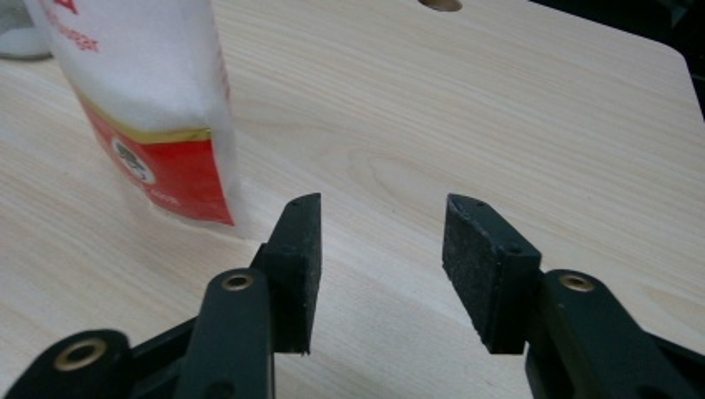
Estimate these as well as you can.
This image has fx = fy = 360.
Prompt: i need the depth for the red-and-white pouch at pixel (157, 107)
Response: About 11.3cm from the camera.

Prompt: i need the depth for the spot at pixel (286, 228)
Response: About 8.1cm from the camera.

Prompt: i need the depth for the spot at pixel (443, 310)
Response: About 16.0cm from the camera.

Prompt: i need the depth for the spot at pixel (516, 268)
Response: About 7.1cm from the camera.

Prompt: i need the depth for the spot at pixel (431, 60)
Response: About 29.5cm from the camera.

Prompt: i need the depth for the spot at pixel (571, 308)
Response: About 6.0cm from the camera.

